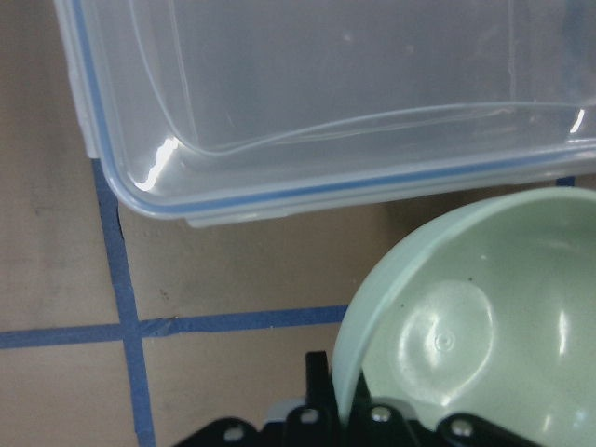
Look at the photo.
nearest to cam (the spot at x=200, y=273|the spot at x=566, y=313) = spot at x=566, y=313
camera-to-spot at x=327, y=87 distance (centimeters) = 22
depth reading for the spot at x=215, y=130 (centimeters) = 22
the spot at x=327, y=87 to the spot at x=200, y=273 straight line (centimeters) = 12
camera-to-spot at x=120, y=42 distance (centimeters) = 21
